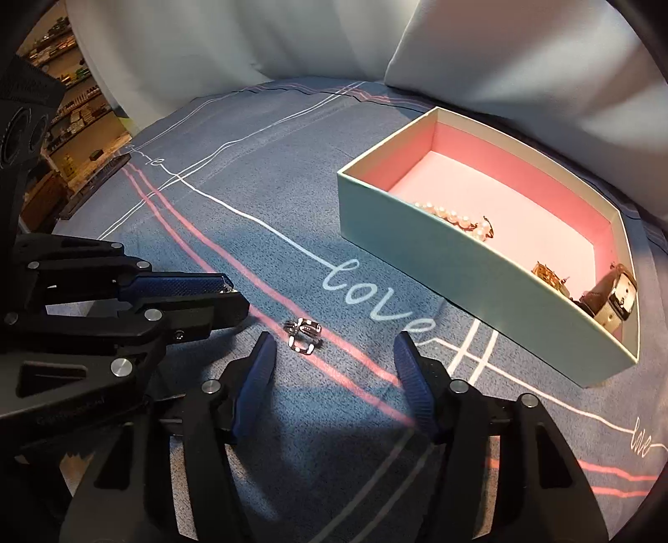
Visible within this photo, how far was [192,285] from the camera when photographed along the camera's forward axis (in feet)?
0.362

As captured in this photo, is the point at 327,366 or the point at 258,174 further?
the point at 258,174

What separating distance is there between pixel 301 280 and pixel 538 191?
0.216 metres

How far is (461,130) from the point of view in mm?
183

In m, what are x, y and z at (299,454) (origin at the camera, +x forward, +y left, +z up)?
(0.089, 0.014, -0.079)

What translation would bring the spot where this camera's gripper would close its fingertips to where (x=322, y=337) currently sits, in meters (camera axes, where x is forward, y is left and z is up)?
(-0.008, 0.006, 0.004)

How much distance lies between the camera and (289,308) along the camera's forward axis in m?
0.130

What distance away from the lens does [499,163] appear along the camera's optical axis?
0.180m

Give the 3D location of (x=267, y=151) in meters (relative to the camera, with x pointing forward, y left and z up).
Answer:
(0.243, 0.069, 0.124)

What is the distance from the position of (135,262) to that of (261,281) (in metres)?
0.072

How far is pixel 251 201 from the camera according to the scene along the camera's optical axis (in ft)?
0.614

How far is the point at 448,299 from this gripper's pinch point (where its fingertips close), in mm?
66

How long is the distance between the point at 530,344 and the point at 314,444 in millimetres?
121

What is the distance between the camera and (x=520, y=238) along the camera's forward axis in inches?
6.08

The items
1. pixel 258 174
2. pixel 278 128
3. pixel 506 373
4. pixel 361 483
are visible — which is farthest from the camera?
pixel 278 128

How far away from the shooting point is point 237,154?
248 millimetres

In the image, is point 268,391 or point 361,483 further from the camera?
point 268,391

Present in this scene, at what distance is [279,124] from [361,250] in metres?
0.243

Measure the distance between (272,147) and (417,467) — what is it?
291 millimetres

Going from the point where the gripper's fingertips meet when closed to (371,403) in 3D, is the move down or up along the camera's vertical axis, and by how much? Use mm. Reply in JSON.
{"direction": "down", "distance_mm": 24}

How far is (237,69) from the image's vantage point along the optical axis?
0.452 metres

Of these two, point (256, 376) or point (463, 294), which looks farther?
point (463, 294)

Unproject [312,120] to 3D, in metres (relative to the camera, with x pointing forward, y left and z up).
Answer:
(0.291, 0.027, 0.192)

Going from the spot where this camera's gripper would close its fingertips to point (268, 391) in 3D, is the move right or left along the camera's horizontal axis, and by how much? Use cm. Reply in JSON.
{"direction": "left", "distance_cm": 3.1}

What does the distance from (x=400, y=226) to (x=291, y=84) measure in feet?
1.621

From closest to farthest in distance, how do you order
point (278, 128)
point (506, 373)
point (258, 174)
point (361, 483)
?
point (361, 483)
point (506, 373)
point (258, 174)
point (278, 128)

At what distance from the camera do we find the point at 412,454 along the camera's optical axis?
8.8 centimetres
